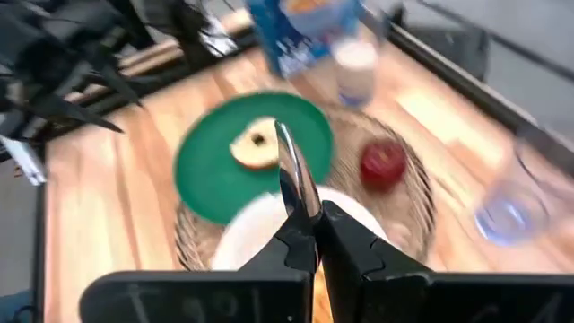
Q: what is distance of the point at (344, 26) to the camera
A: approx. 58.3 cm
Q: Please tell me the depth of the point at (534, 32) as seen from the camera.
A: approx. 185.2 cm
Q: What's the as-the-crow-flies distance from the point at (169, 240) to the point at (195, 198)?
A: approx. 7.5 cm
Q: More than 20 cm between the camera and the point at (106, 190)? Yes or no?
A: yes
